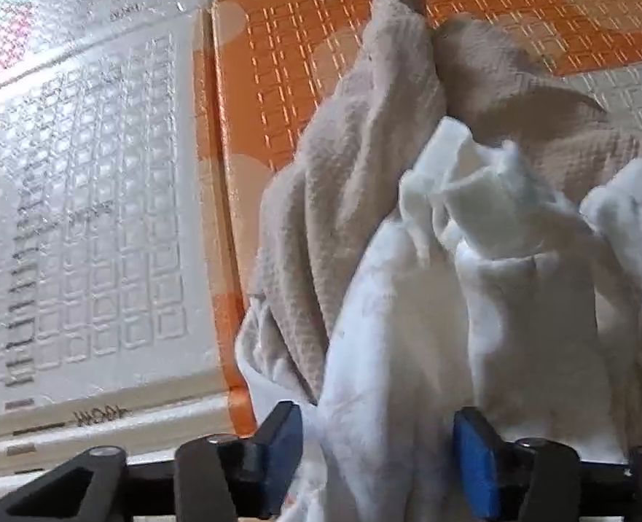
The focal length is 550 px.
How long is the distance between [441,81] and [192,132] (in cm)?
14.3

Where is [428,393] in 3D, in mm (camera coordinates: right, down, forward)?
(28, 35, 139)

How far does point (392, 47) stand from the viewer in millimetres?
218

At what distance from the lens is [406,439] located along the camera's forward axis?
0.135 metres

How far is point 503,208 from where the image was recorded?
13.6 centimetres

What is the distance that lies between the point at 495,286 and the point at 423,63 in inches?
4.88

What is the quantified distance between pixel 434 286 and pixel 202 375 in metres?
0.123

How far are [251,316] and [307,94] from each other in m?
0.140

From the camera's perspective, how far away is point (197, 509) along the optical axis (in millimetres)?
75

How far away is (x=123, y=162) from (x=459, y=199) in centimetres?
22.2

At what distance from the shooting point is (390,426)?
13.5 cm

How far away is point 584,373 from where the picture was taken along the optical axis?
0.140 meters

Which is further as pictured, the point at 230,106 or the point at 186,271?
the point at 230,106

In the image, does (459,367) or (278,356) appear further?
(278,356)

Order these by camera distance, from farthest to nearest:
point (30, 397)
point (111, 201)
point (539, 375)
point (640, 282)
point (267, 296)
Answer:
point (111, 201) → point (30, 397) → point (267, 296) → point (640, 282) → point (539, 375)

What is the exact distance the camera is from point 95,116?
0.320m

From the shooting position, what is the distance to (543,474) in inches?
3.17

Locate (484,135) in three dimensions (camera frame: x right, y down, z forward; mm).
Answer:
(66, -52, 213)

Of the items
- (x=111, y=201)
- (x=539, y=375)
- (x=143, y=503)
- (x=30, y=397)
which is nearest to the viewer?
(x=143, y=503)

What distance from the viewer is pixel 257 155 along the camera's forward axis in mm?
279

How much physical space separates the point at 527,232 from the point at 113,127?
0.266 metres

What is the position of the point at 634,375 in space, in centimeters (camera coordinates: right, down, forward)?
(9.8, 3.6, 14.8)

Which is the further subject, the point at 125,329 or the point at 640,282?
the point at 125,329
